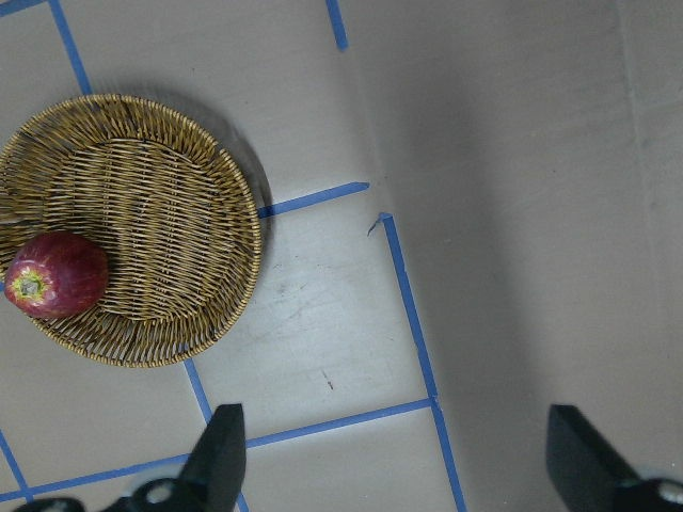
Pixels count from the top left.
Calculate the distance from the spot at pixel (362, 53) to the spot at pixel (82, 459). (Unit: centimeters)
50.7

Find a dark apple. Give the pixel, then the depth in centimeters.
(57, 275), 41.3 centimetres

